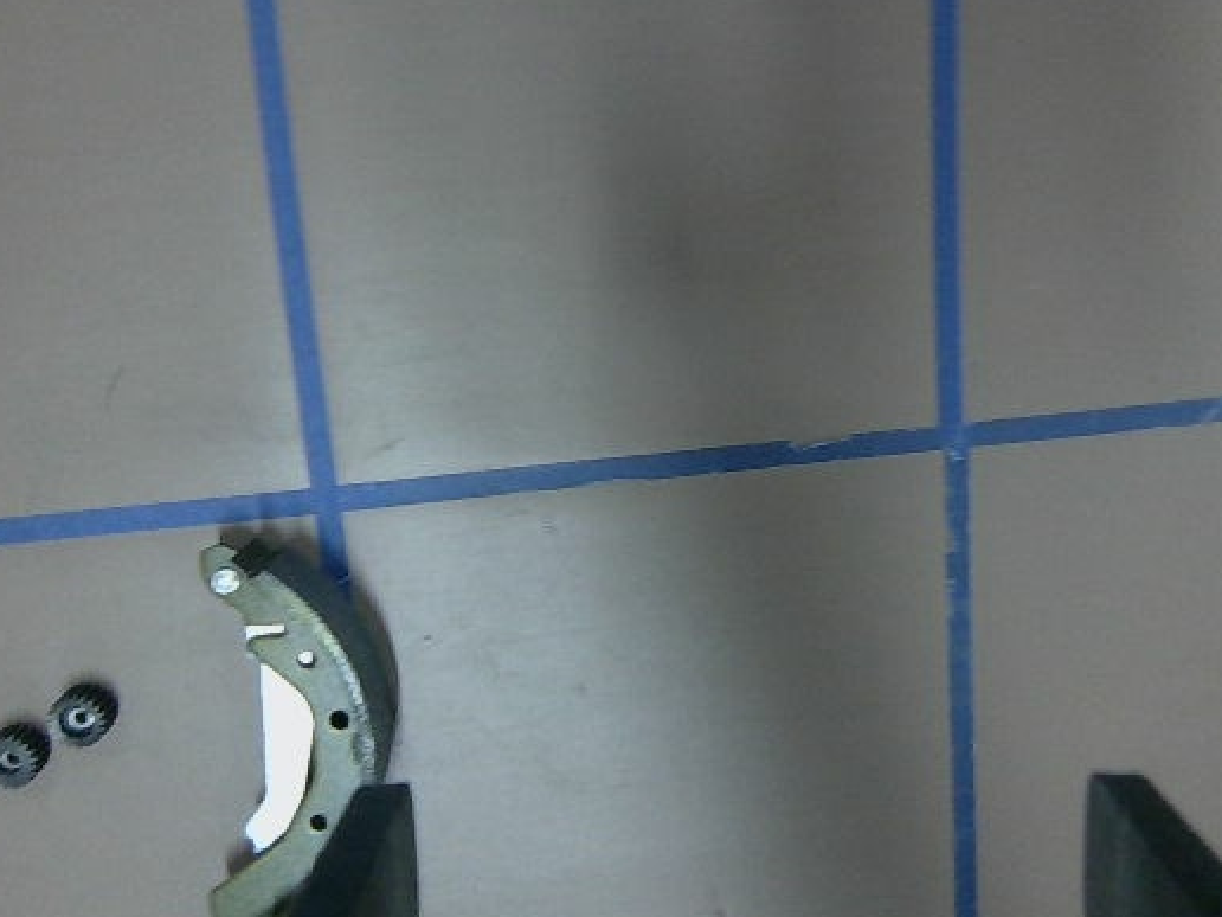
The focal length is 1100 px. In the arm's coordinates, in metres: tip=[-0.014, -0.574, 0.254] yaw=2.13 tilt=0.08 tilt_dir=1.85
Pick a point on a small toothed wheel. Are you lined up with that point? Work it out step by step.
Small toothed wheel: at (17, 752)
Going straight down, the gripper lands at: (645, 467)
Offset right in the image ≈ -0.238 m
Offset up in the image ≈ -0.100 m
Image right, in the arm's axes = (cos(yaw), sin(yaw)) = (cos(2.13), sin(2.13)) = (-0.531, 0.848)
Image up, in the arm's axes = (-sin(yaw), cos(yaw)) = (-0.848, -0.531)
Move = offset right · image right + offset up · image up = -0.238 · (-0.531, 0.848) + (-0.100) · (-0.848, -0.531) = (0.211, -0.149) m
Goal = tip + move = (-0.014, -0.574) + (0.211, -0.149) = (0.197, -0.723) m
Length of the move = √(0.211² + (-0.149)²) = 0.258 m
Lined up (within 0.02 m)? 0.258 ≥ 0.02, so no
